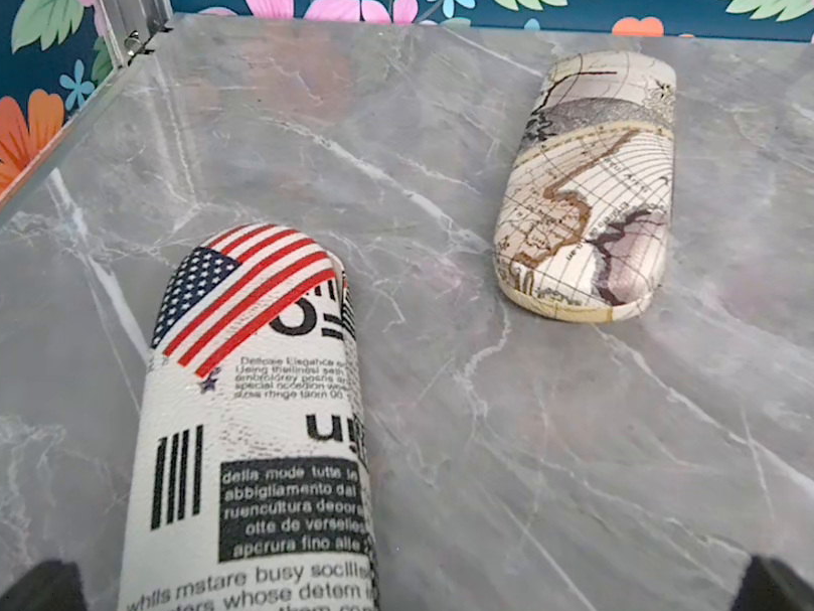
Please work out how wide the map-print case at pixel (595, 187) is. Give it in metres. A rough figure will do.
0.06 m
